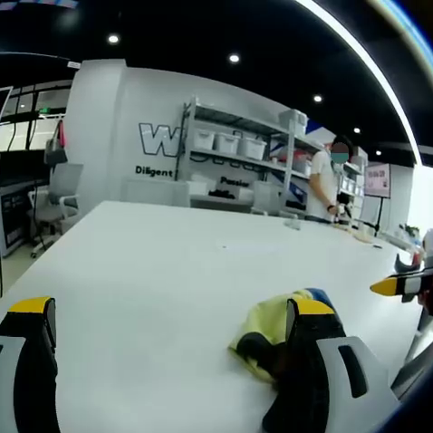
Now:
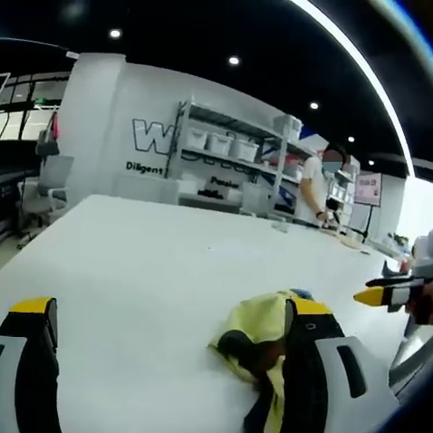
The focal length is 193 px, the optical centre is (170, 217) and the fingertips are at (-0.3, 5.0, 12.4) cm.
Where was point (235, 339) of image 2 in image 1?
[254, 341]
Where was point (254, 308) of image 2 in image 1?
[272, 309]
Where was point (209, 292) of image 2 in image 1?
[226, 294]
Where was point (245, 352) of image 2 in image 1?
[263, 354]
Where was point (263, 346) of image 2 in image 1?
[281, 347]
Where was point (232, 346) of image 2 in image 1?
[251, 348]
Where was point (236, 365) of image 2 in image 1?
[255, 366]
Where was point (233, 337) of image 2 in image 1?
[251, 339]
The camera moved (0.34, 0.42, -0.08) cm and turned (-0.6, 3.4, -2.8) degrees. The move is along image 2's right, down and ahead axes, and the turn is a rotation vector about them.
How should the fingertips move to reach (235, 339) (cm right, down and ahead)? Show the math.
Match in image 1: (254, 341)
Lens distortion: too large to triangulate
Depth by eye ≈ 17.3 cm
Right of the camera ≈ 7.2 cm
Down from the camera ≈ 13.5 cm
Offset = (right, down, depth) - fingertips = (7.2, 13.5, 17.3) - (-0.3, 5.0, 12.4) = (7.5, 8.5, 4.9) cm
Would the fingertips close on that exact spot? no
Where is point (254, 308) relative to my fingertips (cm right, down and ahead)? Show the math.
Match in image 1: (272, 309)
Lens distortion: too large to triangulate
Depth by eye ≈ 22.1 cm
Right of the camera ≈ 11.4 cm
Down from the camera ≈ 12.3 cm
Offset = (right, down, depth) - fingertips = (11.4, 12.3, 22.1) - (-0.3, 5.0, 12.4) = (11.7, 7.3, 9.7) cm
Would the fingertips close on that exact spot? no
